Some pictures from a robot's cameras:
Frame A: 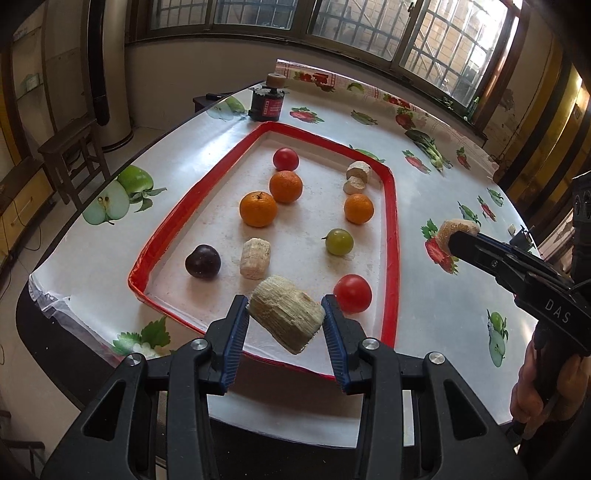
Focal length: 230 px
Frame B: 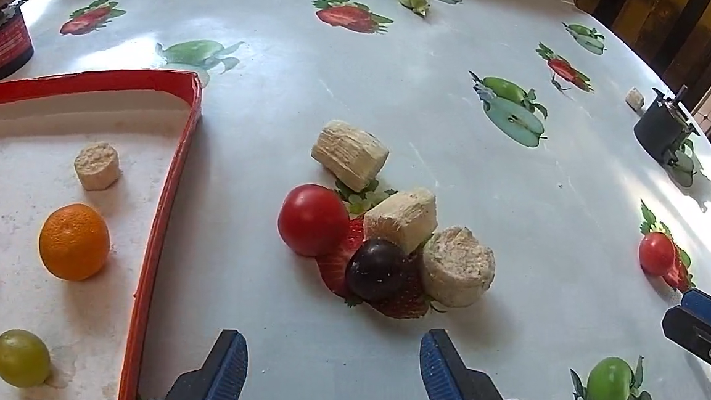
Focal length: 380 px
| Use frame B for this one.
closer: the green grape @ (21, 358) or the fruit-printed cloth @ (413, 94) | green grape |
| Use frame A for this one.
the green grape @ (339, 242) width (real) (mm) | 28 |
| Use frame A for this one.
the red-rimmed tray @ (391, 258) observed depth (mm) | 211 |
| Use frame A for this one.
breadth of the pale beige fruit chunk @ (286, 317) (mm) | 37 |
